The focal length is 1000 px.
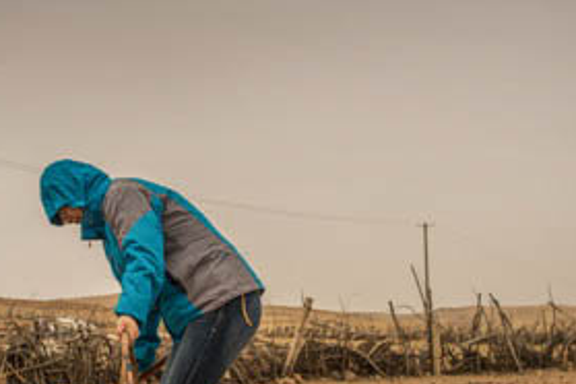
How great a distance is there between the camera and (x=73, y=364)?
15445 mm

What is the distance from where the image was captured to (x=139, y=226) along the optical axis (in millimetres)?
4232

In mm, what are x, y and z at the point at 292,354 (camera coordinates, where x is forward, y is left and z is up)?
(17987, -74, -2932)

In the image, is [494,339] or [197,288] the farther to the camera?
[494,339]

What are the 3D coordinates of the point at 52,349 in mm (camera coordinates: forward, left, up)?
(15748, 3770, -2529)

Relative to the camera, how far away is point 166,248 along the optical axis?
14.5 ft

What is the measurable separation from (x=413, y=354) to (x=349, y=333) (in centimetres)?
157

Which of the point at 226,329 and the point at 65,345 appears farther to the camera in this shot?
the point at 65,345

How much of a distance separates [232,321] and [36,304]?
6964 cm

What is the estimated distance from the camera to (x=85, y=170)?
15.0 feet

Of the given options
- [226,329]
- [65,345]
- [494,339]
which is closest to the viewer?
[226,329]

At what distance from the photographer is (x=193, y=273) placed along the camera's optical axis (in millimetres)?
4344

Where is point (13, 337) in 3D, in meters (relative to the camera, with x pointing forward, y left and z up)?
(15.30, 4.28, -2.27)

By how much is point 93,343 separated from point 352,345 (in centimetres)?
560

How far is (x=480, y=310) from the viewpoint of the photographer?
2109 centimetres

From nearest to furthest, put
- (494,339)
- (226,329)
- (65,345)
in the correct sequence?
(226,329), (65,345), (494,339)

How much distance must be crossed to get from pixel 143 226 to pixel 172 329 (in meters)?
0.52

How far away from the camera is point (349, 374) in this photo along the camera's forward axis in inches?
741

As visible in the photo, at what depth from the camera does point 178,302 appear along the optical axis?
172 inches

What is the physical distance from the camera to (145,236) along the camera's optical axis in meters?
4.21

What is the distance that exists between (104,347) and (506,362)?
866cm

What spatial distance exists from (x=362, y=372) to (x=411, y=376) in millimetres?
1020
